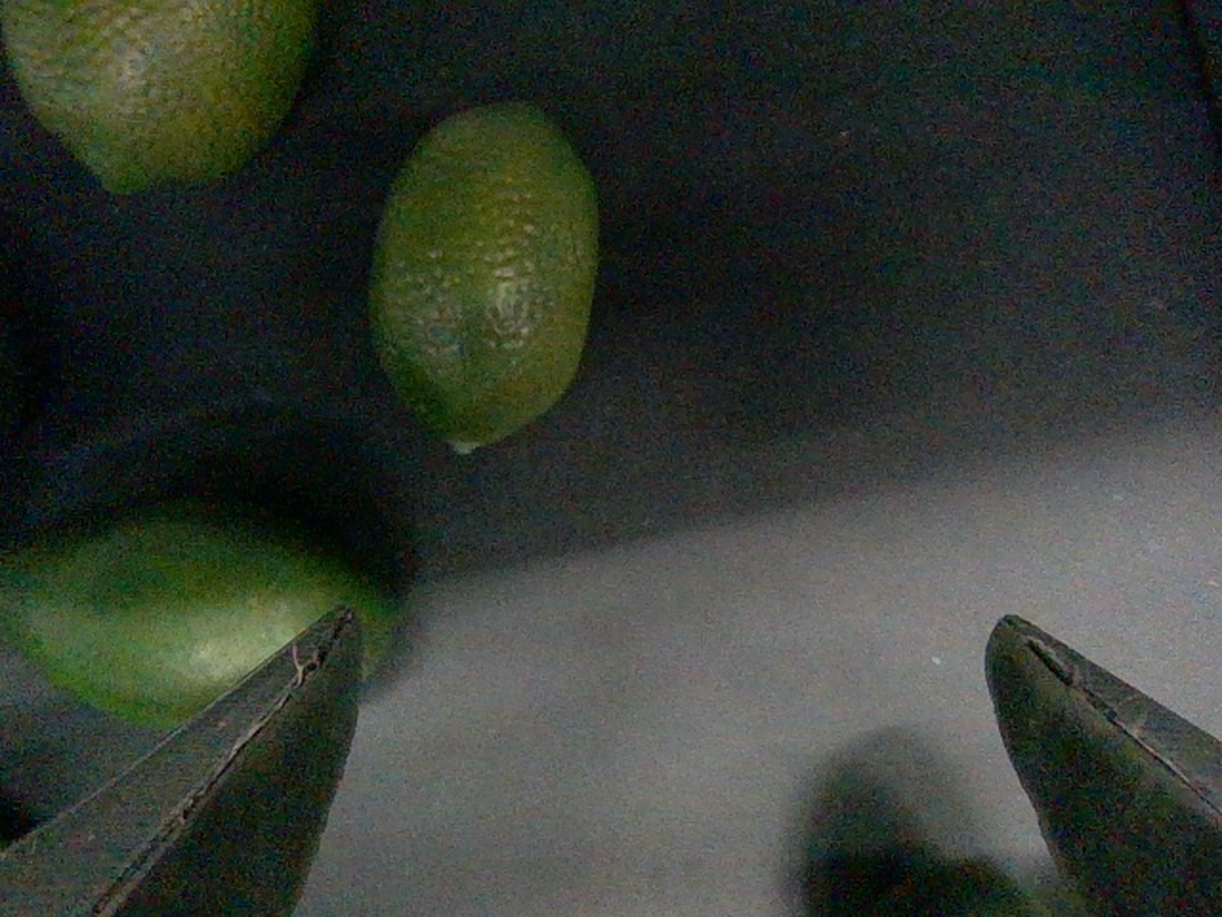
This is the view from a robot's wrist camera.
<question>From this photo, how wide is the avocado at <482, 268>?
[A] 1.9 inches
[B] 3.1 inches</question>
<answer>A</answer>
<question>Along its longest axis, how long is the avocado at <482, 268>?
[A] 3.2 inches
[B] 6.4 inches</question>
<answer>A</answer>
